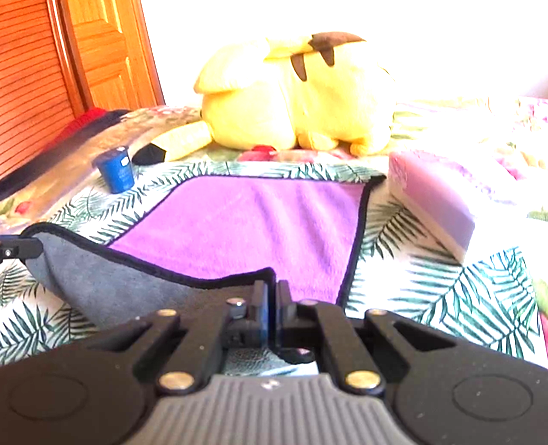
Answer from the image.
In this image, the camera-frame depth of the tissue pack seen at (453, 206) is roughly twenty-five centimetres.
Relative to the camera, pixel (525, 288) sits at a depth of twenty-one centimetres.
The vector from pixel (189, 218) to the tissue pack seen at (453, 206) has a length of twenty-nine centimetres.
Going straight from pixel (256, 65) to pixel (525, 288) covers fifty-two centimetres.
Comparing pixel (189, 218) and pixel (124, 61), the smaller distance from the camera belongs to pixel (189, 218).
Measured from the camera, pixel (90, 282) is twenty centimetres away.
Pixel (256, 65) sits fifty-one centimetres from the camera.
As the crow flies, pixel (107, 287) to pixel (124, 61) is one hundred seventy-two centimetres.
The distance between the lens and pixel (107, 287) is twenty centimetres.
